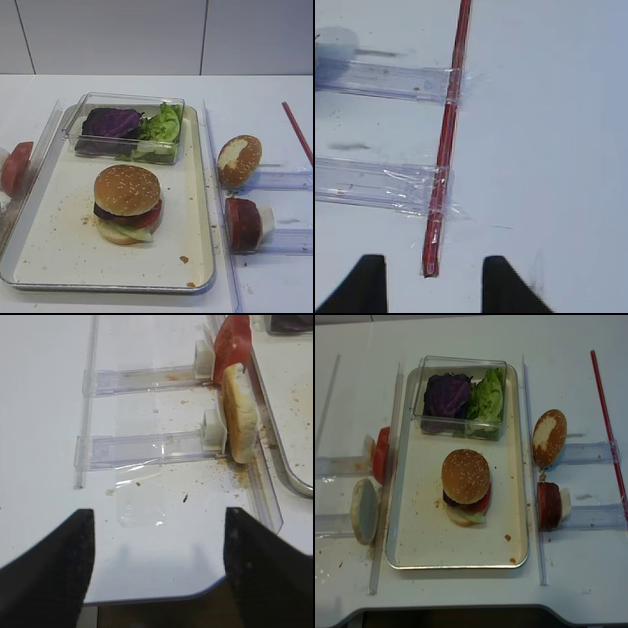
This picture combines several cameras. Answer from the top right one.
Prompt: The red strip at (445, 132), left of the hand or right of it?
Response: right

